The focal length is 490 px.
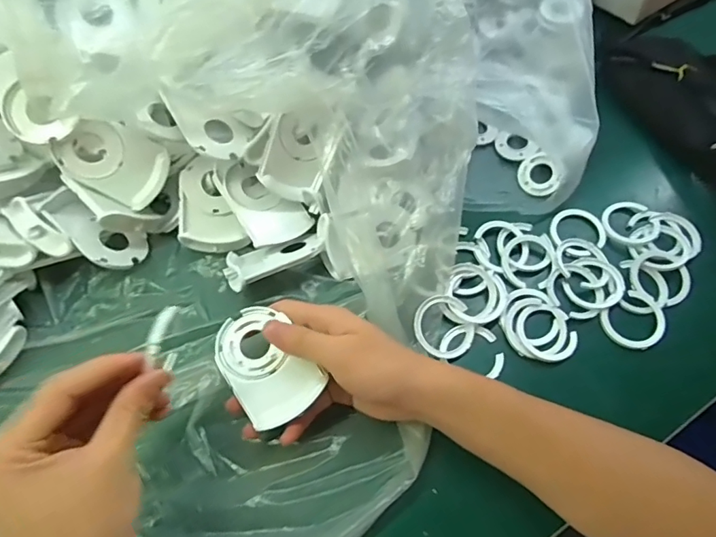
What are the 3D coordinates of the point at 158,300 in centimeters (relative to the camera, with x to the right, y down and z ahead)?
(-16.7, 2.7, 42.8)

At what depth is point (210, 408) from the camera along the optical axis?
37.6cm

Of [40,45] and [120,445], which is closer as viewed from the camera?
[120,445]

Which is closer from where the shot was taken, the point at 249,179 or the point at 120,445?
the point at 120,445

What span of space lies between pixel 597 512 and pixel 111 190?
44.1 centimetres

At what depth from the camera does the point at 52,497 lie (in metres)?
0.252

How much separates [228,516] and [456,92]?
37.2 cm

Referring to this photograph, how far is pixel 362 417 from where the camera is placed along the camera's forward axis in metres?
0.368

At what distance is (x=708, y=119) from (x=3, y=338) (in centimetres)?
66.7

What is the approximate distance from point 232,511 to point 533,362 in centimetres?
24.9

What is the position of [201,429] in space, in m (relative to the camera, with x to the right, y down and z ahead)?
(-0.114, 0.119, 0.371)

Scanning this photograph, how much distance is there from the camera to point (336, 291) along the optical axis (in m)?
0.417

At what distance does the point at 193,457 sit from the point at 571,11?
21.06 inches

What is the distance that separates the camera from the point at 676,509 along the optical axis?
0.922 ft

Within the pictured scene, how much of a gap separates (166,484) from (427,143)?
335 mm

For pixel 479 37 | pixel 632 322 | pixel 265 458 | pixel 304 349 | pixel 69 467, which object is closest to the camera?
pixel 69 467

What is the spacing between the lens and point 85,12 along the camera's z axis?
0.430 m

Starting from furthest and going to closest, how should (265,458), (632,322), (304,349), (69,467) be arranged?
(632,322) > (265,458) > (304,349) > (69,467)

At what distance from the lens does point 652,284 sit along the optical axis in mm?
412

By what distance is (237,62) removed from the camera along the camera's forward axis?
35.4 cm

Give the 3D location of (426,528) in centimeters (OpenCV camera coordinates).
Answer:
(4.9, 18.3, 34.0)

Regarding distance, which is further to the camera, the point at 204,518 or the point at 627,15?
the point at 627,15

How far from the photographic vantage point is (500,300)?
40.2cm
